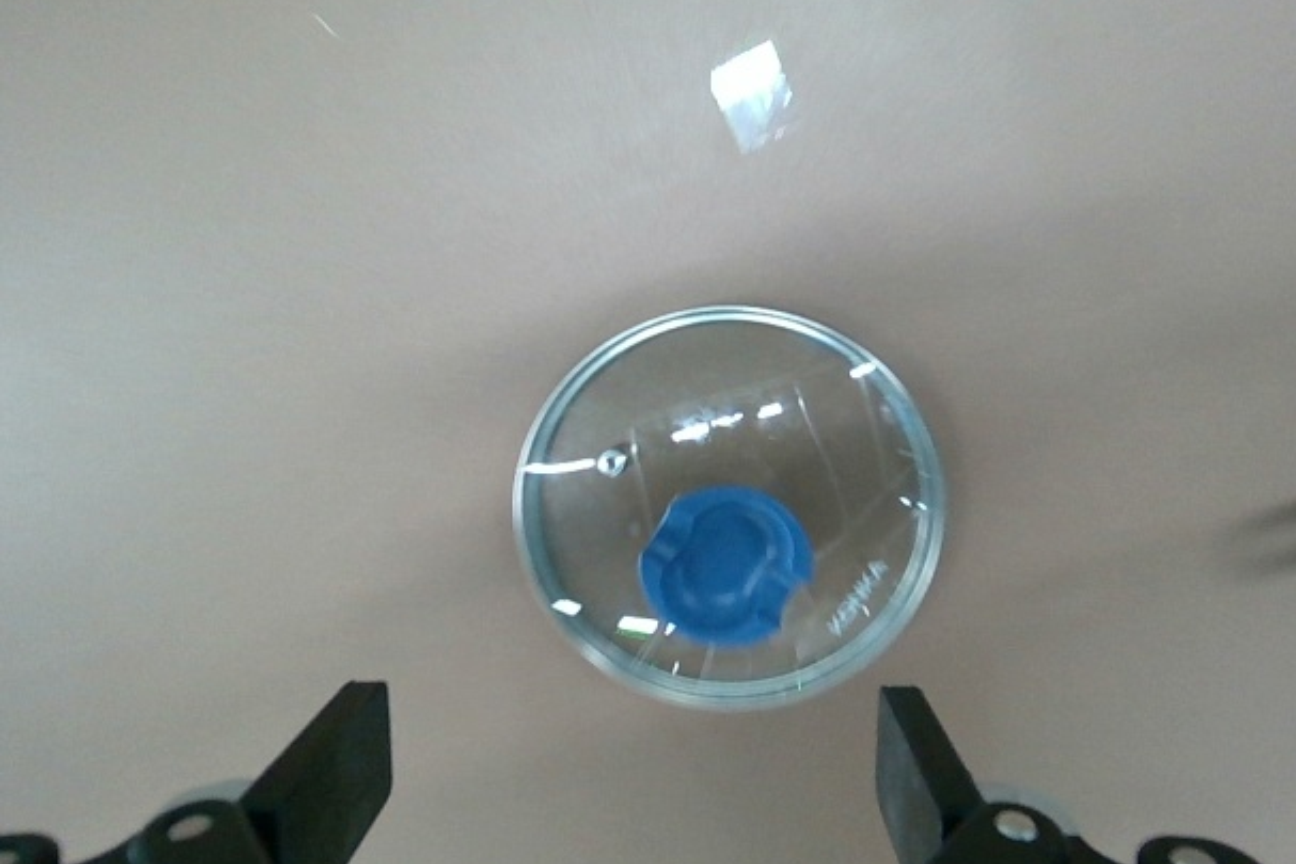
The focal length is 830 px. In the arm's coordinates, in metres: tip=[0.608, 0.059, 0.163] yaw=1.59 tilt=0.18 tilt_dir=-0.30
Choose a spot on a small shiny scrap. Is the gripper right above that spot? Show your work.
Small shiny scrap: pixel (748, 94)
Going straight down, the gripper lands at: (688, 432)
Offset right in the picture ~ 0.024 m
Offset up in the picture ~ 0.130 m
Picture right, in the arm's axes = (cos(yaw), sin(yaw)) = (cos(1.59), sin(1.59)) = (-0.019, 1.000)
Picture up, in the arm's axes = (-sin(yaw), cos(yaw)) = (-1.000, -0.019)
Move = offset right * picture right + offset up * picture up = 0.024 * (-0.019, 1.000) + 0.130 * (-1.000, -0.019) = (-0.130, 0.022) m
Target = tip + move = (0.608, 0.059) + (-0.130, 0.022) = (0.478, 0.081) m
Distance to move = sqrt((-0.130)**2 + 0.022**2) = 0.132 m
Lined up (within 0.02 m)? 0.132 >= 0.02, so no
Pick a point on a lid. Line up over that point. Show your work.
Lid: pixel (731, 504)
Going straight down, the gripper lands at: (688, 432)
Offset right in the picture ~ 0.018 m
Offset up in the picture ~ -0.015 m
Picture right, in the arm's axes = (cos(yaw), sin(yaw)) = (cos(1.59), sin(1.59)) = (-0.019, 1.000)
Picture up, in the arm's axes = (-sin(yaw), cos(yaw)) = (-1.000, -0.019)
Move = offset right * picture right + offset up * picture up = 0.018 * (-0.019, 1.000) + (-0.015) * (-1.000, -0.019) = (0.015, 0.018) m
Target = tip + move = (0.608, 0.059) + (0.015, 0.018) = (0.623, 0.077) m
Distance to move = sqrt(0.015**2 + 0.018**2) = 0.023 m
Lined up to begin with (within 0.02 m)? 0.023 >= 0.02, so no
